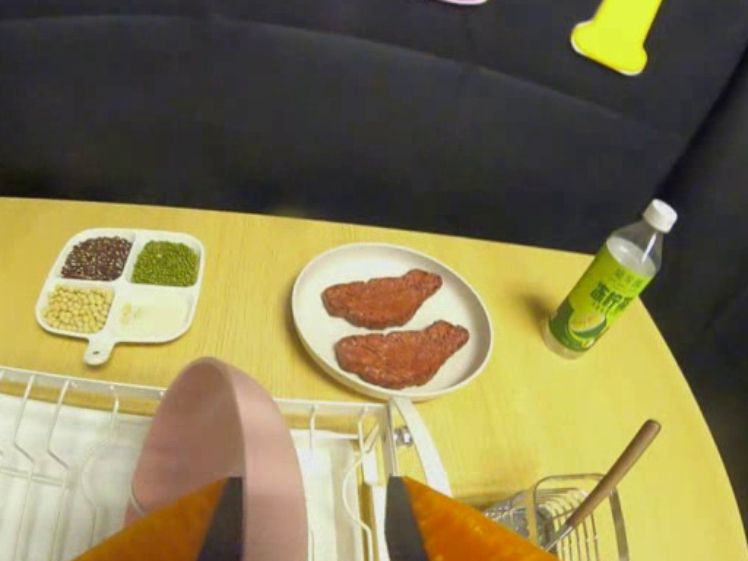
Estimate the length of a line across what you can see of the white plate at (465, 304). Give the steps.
True size ≈ 20.3 cm
Opposite edges: (297, 278), (485, 366)
Apparent size = √((485 − 297)² + (366 − 278)²) = 208 px
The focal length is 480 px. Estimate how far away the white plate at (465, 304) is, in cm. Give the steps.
Depth = focal length × true size / apparent size = 480 × 20.3 / 208 = 46.8 cm
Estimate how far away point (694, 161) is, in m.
0.668
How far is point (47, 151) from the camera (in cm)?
50.1
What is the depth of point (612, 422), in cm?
40.6
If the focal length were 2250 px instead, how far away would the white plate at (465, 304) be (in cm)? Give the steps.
Depth = focal length × true size / apparent size = 2250 × 20.3 / 208 = 219.6 cm
